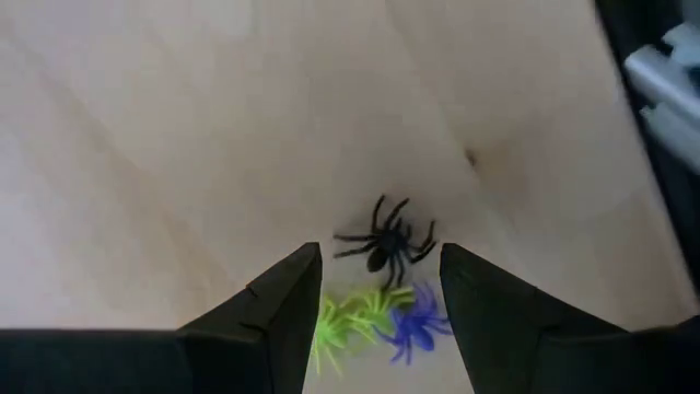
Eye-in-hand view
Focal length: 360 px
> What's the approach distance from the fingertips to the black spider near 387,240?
Around 12 mm to go.
